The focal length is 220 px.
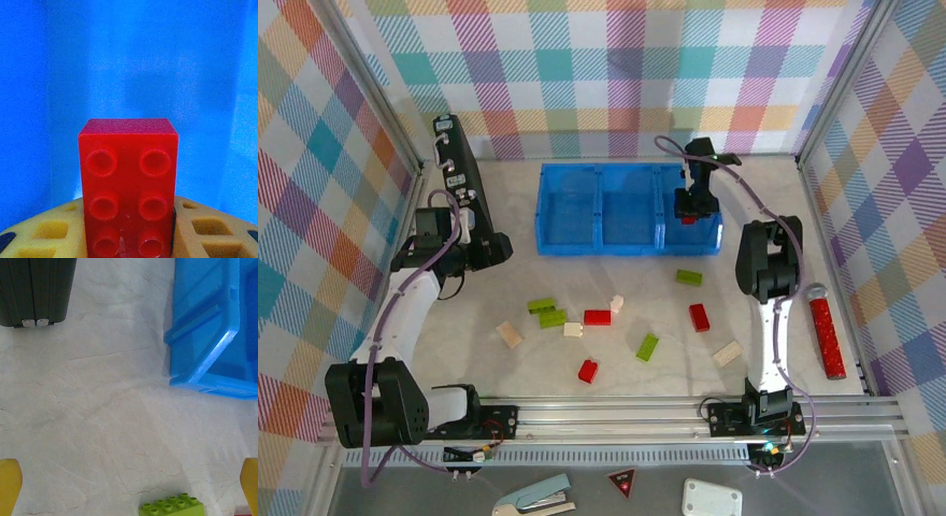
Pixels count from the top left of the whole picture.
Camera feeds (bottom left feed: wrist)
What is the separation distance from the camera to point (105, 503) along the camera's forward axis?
0.227 m

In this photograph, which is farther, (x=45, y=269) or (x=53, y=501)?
(x=53, y=501)

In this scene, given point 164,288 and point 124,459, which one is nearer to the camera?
point 124,459

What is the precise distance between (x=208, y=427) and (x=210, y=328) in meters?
0.142

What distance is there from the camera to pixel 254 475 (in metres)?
0.084

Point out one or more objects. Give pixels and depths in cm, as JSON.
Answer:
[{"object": "green lego", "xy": [172, 510], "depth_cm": 22.5}]

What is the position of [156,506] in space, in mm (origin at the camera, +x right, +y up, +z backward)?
(30, -130, -238)

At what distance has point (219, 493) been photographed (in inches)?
10.97

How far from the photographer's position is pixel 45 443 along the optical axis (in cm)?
21.5

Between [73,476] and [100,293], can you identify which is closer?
[73,476]

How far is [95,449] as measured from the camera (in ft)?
0.760

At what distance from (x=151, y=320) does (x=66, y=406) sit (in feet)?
0.494

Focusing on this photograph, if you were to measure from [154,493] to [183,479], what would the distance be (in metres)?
0.041

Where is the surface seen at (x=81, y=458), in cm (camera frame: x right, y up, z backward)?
(-4.9, -7.3, -22.5)

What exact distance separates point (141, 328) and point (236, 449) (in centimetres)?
20.8

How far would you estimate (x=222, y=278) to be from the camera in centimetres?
19.1

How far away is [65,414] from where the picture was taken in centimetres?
22.6

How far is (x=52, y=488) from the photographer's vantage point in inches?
8.33
